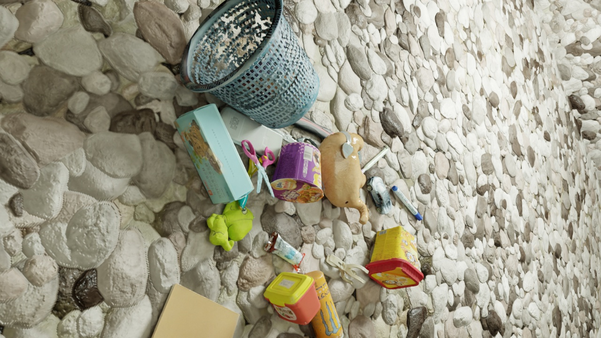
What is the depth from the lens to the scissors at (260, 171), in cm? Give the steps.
Opposite edges: (244, 139), (259, 192)
Actual size across the line of sight ≈ 10.5 cm
Size in the image = √((259 - 244)² + (192 - 139)²) = 55 px
Focal length ≈ 430 px
Depth = focal length · actual size / size in the image = 430 · 10.5 / 55 = 82.1 cm
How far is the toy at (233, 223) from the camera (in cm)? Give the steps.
Opposite edges: (210, 242), (248, 208)
Actual size across the line of sight ≈ 9.4 cm
Size in the image = √((248 - 210)² + (242 - 208)²) = 51 px
Depth = focal length · actual size / size in the image = 430 · 9.4 / 51 = 79.3 cm
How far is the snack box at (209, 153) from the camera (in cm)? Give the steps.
Opposite edges: (193, 110), (236, 200)
Actual size across the line of sight ≈ 17.9 cm
Size in the image = √((236 - 193)² + (200 - 110)²) = 100 px
Depth = focal length · actual size / size in the image = 430 · 17.9 / 100 = 77.0 cm
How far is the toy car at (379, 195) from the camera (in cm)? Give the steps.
Opposite edges: (372, 176), (388, 213)
Actual size across the line of sight ≈ 10.4 cm
Size in the image = √((388 - 372)² + (213 - 176)²) = 40 px
Depth = focal length · actual size / size in the image = 430 · 10.4 / 40 = 111.8 cm
